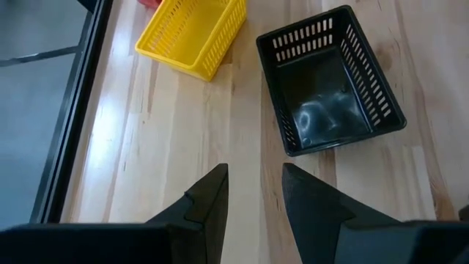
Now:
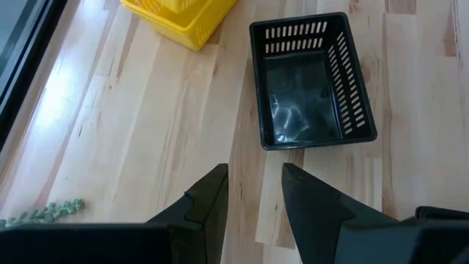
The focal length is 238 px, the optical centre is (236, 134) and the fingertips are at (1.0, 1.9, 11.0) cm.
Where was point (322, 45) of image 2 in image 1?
[332, 41]
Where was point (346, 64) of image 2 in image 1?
[360, 55]
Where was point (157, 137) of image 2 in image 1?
[190, 161]
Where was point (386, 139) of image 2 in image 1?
[423, 123]
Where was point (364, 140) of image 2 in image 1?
[394, 129]
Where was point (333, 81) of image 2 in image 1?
[352, 75]
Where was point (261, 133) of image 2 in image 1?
[283, 140]
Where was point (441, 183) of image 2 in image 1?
out of view
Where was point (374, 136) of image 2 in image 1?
[403, 124]
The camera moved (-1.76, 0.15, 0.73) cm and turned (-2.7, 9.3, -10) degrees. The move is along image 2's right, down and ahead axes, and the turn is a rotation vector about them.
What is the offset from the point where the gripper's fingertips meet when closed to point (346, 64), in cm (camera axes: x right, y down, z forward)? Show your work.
Same point in image 1: (360, 55)
Lens distortion: small
With the camera's turn undone = (360, 55) rotated by (2.7, -9.3, 10) degrees = (328, 67)
Shift in x = 328 - 346 = -18 px
Pixels from centre = 328 - 236 = 92 px
Depth = (focal length * move right - pixels from centre * move ahead) / shift = (238 * (-1.76) - 92 * 0.73) / (-18) = (-418.88 - 67.16) / (-18) = -486.04 / (-18) = 27.0 cm
Right of the camera ~ 12.7 cm
Down from the camera ~ -8.0 cm
Offset = (right, down, depth) - fingertips = (12.7, -8.0, 27.0) - (1.0, 1.9, 11.0) = (11.7, -9.9, 16.0) cm
Between the fingers? no
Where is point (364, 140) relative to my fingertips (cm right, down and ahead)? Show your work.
Same point in image 1: (394, 129)
Lens distortion: small
With the camera's turn undone = (394, 129) rotated by (2.7, -9.3, 10) degrees = (343, 141)
Shift in x = 343 - 364 = -21 px
Pixels from centre = 343 - 236 = 107 px
Depth = (focal length * move right - pixels from centre * move ahead) / shift = (238 * (-1.76) - 107 * 0.73) / (-21) = (-418.88 - 78.11) / (-21) = -496.99 / (-21) = 23.7 cm
Right of the camera ~ 12.9 cm
Down from the camera ~ 0.6 cm
Offset = (right, down, depth) - fingertips = (12.9, 0.6, 23.7) - (1.0, 1.9, 11.0) = (11.9, -1.3, 12.7) cm
Between the fingers? no
